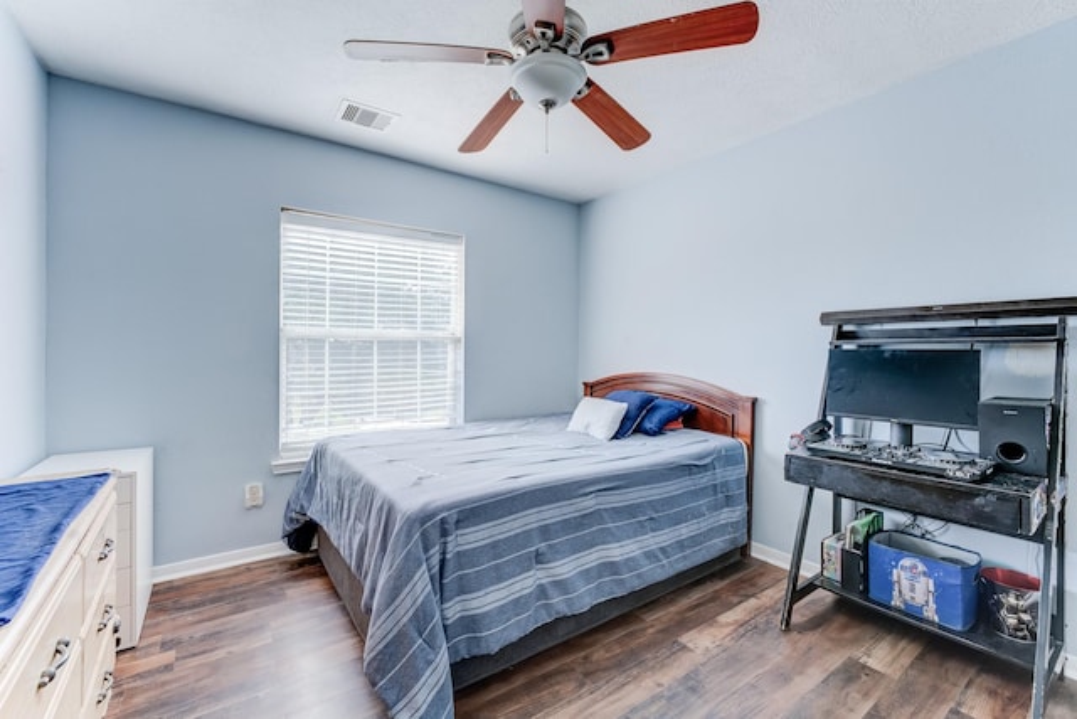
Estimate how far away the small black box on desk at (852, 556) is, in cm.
227.3
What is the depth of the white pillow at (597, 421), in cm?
309.7
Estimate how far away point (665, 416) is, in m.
3.115
